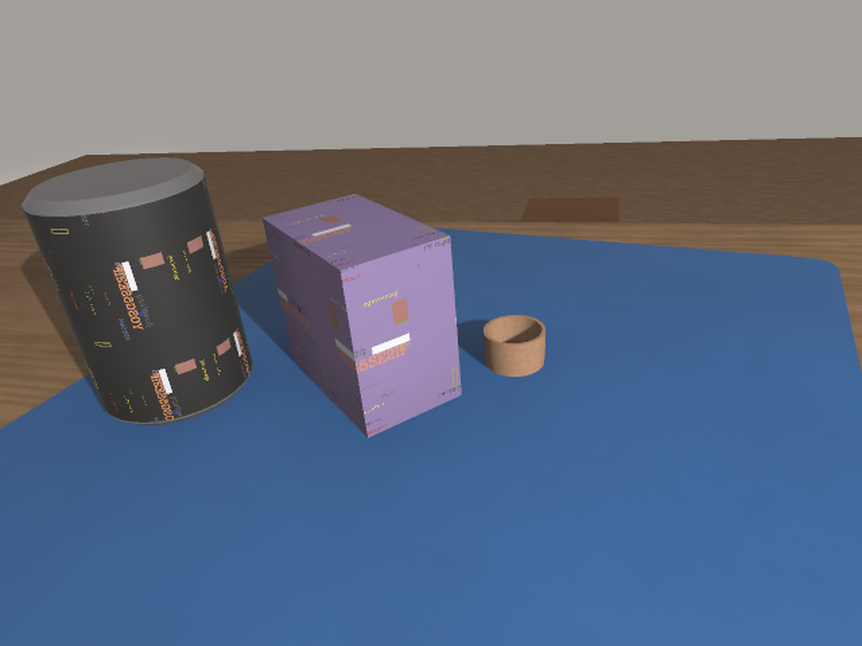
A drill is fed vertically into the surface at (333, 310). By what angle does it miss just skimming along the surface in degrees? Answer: 0°
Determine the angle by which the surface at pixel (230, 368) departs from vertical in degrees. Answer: 0°
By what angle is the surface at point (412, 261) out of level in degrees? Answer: 90°
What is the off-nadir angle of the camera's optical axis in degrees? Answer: 62°
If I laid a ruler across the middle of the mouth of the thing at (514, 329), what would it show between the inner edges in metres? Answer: 0.03 meters
